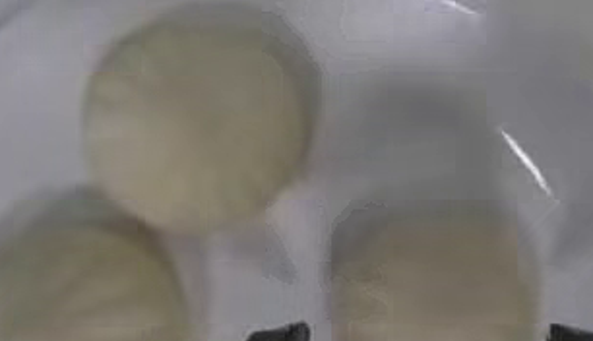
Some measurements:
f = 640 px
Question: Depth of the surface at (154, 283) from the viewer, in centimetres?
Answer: 23.7 cm

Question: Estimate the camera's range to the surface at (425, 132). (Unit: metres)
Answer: 0.264 m

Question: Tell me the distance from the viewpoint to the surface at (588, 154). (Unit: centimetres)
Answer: 24.8 cm

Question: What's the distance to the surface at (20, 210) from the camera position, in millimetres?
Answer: 268 mm

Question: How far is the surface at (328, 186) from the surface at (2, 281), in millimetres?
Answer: 120 mm

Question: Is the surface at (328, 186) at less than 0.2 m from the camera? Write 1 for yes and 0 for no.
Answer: 0

